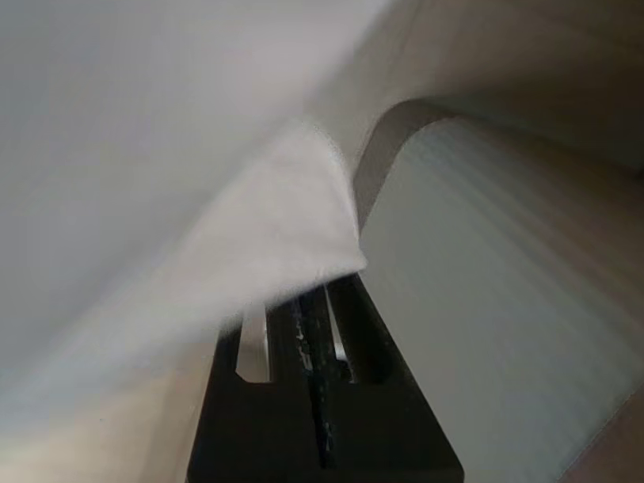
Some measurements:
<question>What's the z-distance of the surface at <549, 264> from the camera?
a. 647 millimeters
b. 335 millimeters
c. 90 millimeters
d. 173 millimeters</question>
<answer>b. 335 millimeters</answer>
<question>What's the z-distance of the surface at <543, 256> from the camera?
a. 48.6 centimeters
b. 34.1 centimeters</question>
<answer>b. 34.1 centimeters</answer>
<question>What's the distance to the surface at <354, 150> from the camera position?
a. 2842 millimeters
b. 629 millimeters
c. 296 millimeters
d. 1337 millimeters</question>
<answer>b. 629 millimeters</answer>
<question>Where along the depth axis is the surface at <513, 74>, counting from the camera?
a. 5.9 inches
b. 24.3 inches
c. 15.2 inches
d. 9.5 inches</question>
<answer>b. 24.3 inches</answer>
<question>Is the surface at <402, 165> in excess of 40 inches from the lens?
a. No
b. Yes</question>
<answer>a. No</answer>
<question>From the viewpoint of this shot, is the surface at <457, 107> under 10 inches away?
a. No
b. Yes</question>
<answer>a. No</answer>
